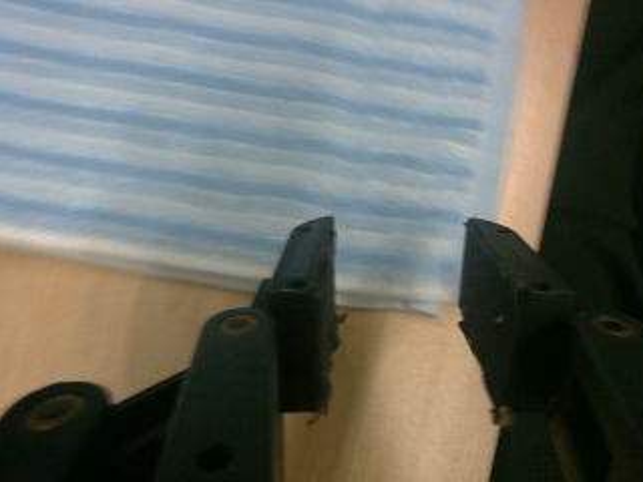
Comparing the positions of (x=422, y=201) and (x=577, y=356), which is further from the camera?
(x=422, y=201)

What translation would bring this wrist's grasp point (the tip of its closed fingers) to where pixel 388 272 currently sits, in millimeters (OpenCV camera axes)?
(5, 5, 50)

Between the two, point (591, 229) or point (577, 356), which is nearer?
point (577, 356)

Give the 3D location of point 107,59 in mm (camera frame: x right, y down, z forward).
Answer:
(-82, -70, 174)

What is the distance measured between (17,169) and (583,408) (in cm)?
19.5

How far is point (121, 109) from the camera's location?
172mm

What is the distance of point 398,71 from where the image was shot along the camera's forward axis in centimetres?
16.9

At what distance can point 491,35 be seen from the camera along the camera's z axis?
0.169 metres

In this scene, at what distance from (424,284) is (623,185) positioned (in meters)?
0.113

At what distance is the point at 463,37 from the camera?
0.555ft

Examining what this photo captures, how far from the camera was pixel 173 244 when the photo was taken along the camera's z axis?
0.544 feet

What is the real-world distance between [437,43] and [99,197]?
0.143 meters

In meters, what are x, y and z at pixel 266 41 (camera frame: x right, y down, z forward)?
(-0.021, -0.078, 0.172)

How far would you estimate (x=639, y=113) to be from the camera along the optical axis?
0.195m

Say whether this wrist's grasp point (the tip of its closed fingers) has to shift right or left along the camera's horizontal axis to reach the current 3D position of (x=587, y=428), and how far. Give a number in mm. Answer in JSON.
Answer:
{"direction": "right", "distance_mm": 21}

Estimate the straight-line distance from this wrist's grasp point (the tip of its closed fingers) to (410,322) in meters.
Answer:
0.055

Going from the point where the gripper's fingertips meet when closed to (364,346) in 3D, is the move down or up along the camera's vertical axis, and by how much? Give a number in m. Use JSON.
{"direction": "down", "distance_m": 0.032}

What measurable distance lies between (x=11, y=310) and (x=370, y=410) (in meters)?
0.135

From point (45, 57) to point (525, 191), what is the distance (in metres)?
0.192

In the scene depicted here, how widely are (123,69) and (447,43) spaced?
127mm

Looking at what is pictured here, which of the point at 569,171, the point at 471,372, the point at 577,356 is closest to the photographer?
the point at 577,356

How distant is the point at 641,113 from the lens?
0.639 feet

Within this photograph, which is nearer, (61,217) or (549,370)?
(549,370)

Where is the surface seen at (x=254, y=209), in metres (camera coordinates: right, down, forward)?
(-0.025, -0.012, 0.166)

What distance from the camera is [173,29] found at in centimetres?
17.4

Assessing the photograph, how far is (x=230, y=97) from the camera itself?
171 millimetres

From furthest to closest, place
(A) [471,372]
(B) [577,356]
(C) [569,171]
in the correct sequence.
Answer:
1. (C) [569,171]
2. (A) [471,372]
3. (B) [577,356]
